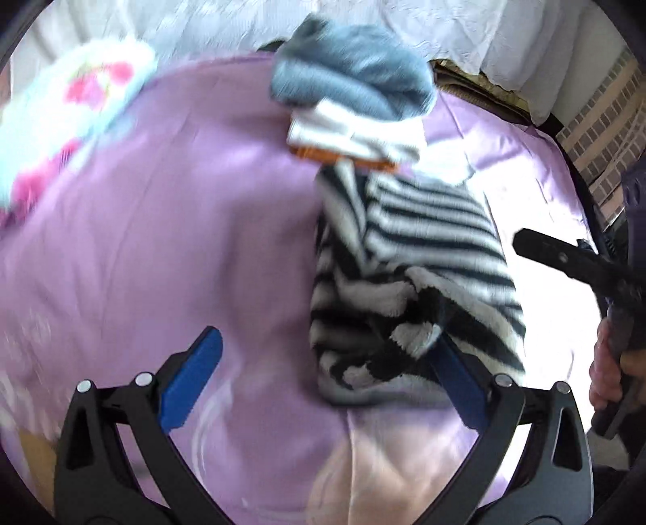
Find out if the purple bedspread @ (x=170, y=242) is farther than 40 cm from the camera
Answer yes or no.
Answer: No.
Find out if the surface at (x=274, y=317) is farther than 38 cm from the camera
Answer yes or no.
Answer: No.
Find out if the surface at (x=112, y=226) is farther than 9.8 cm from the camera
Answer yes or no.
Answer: Yes.
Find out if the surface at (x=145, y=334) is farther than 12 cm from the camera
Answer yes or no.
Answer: Yes.
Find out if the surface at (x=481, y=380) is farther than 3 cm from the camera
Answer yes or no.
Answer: Yes.
